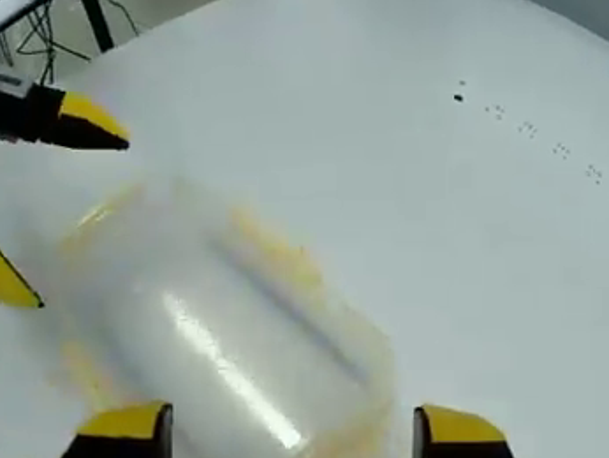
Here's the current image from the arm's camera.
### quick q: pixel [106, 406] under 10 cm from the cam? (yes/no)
No

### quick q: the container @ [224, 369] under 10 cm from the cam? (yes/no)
No

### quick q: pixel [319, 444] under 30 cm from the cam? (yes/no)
Yes

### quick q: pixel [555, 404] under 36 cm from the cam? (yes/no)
Yes

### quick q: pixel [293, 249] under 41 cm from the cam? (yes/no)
Yes

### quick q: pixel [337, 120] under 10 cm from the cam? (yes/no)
No

